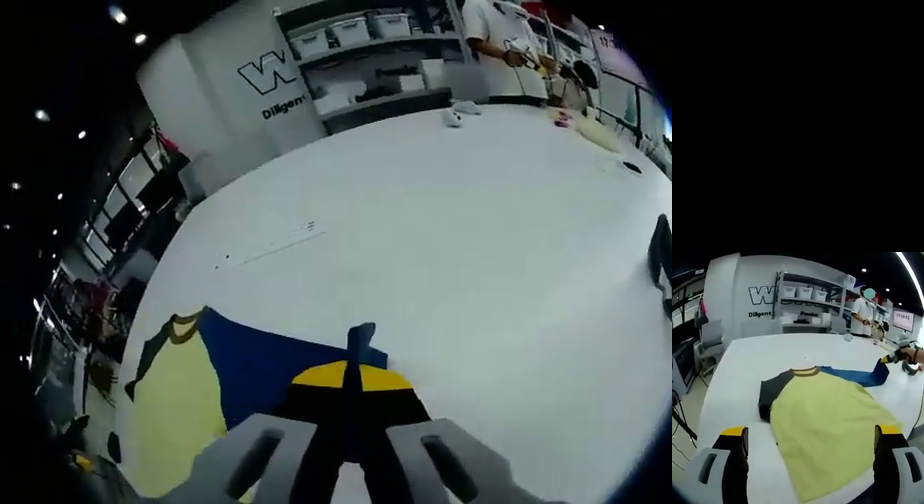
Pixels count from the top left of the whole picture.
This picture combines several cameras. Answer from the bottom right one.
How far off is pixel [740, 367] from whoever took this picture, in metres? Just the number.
0.480
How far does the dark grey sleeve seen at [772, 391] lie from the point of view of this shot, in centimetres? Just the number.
35.4
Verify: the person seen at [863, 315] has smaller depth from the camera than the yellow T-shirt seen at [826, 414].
Nope
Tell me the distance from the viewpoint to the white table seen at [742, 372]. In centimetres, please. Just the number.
44.2
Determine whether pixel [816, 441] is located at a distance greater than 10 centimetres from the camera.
Yep
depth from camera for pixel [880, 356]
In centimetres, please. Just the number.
78.3
